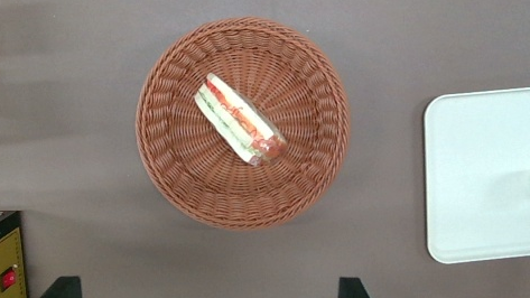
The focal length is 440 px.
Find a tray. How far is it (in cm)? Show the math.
Pixel: (479, 174)
Endpoints: (507, 90), (522, 255)
Apparent size = √((522 − 507)² + (255 − 90)²) = 166 px
True size ≈ 25.7 cm
Depth = focal length × true size ÷ apparent size = 440 × 25.7 ÷ 166 = 68.1 cm
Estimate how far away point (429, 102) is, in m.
0.632
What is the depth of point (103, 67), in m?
0.618
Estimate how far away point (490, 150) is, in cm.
64.4
